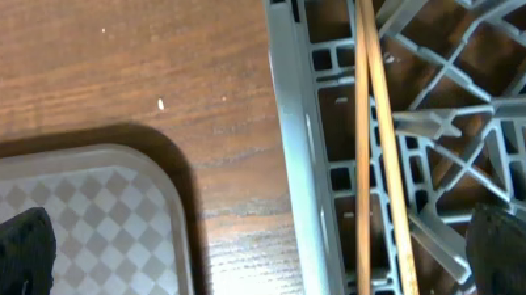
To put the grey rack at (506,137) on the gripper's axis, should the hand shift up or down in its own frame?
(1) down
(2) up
(1) down
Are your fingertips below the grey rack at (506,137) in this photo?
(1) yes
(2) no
(1) yes
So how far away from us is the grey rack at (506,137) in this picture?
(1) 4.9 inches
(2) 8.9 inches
(2) 8.9 inches
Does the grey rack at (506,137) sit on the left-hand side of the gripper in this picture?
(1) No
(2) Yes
(1) No
